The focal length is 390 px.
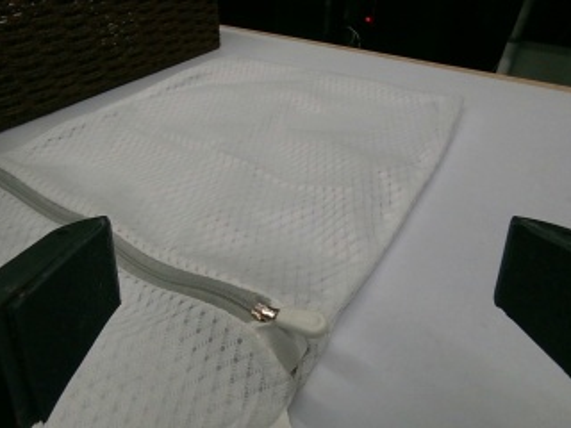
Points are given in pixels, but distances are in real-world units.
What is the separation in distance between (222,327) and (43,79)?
0.991 ft

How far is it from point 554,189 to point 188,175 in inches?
9.56

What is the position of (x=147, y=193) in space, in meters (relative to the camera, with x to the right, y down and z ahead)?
(-0.091, -0.014, 0.253)

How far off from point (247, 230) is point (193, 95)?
0.205 metres

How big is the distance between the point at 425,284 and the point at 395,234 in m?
0.037

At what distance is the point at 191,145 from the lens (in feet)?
0.992

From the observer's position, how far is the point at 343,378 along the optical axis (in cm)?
15.6

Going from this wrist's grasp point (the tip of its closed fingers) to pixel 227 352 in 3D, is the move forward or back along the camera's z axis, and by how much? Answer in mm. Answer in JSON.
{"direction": "forward", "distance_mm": 48}

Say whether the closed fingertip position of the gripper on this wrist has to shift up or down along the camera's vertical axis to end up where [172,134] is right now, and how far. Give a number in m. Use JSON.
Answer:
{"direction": "up", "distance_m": 0.072}

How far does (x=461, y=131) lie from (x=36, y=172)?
32.7 cm

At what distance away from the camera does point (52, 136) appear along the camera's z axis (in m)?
0.312

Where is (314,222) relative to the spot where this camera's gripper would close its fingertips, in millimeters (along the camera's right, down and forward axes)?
(13, -2, 118)

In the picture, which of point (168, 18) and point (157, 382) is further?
point (168, 18)

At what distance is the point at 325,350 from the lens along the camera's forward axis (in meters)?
0.166

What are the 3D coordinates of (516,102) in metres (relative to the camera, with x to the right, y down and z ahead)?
(0.212, -0.103, 0.363)

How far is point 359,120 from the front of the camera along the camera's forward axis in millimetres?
336

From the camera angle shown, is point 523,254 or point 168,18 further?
point 168,18

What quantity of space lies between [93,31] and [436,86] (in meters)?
0.336

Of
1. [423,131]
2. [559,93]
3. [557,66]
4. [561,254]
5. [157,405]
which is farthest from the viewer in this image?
[557,66]

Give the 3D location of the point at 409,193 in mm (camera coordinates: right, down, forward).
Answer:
(79, -13, 251)

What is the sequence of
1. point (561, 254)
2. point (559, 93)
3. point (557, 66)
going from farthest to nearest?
point (557, 66) > point (559, 93) > point (561, 254)

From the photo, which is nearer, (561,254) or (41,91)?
(561,254)

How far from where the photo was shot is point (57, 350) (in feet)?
0.216

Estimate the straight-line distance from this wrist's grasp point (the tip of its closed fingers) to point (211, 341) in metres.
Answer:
0.080

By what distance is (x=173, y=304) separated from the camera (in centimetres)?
18.0

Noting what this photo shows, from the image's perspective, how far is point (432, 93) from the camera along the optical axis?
373 millimetres

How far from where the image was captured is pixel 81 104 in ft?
1.206
